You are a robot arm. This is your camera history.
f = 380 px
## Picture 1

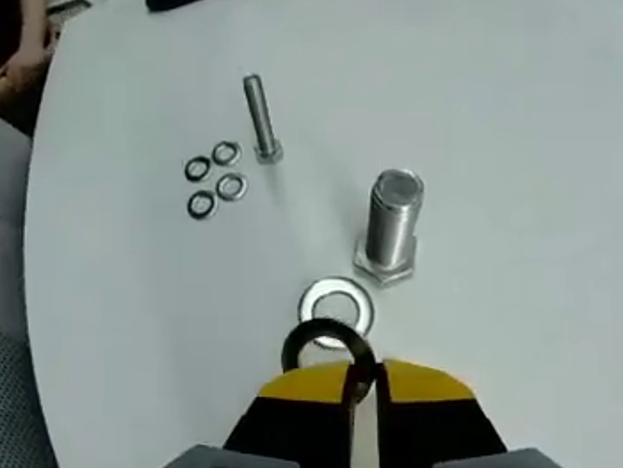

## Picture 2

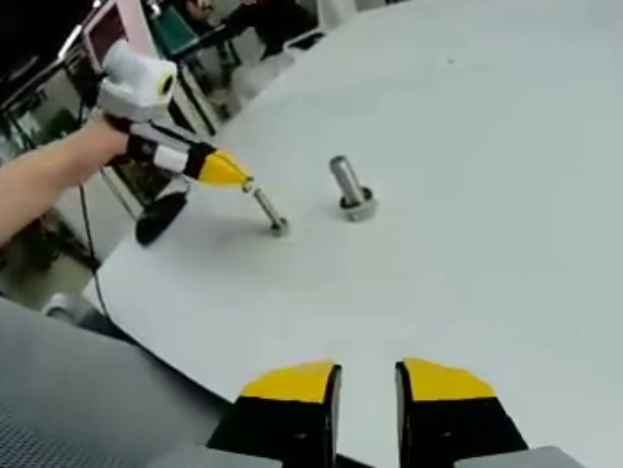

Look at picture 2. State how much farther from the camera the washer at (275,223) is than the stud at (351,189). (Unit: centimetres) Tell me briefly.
5.7 centimeters farther.
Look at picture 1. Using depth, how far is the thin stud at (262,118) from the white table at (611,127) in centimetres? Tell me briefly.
Close to 26.8 centimeters.
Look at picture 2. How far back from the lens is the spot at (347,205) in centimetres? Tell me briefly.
Around 38.3 centimeters.
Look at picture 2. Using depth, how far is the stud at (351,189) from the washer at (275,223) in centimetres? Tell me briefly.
Straight line: 10.4 centimeters.
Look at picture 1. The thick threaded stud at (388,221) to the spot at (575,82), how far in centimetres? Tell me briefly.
Looks like 25.5 centimeters.
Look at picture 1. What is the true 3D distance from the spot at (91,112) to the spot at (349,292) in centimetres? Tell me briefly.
Approximately 25.7 centimeters.
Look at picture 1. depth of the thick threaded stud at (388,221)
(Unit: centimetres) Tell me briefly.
Somewhere near 14.0 centimeters.
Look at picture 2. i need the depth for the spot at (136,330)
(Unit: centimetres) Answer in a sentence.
It's 42.0 centimeters away.
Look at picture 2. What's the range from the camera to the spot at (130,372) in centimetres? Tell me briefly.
35.2 centimeters from the camera.
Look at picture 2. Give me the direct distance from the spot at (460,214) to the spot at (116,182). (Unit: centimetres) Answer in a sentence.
I get 215.8 centimeters.
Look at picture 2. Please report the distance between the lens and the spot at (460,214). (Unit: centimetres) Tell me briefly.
About 32.2 centimeters from the camera.
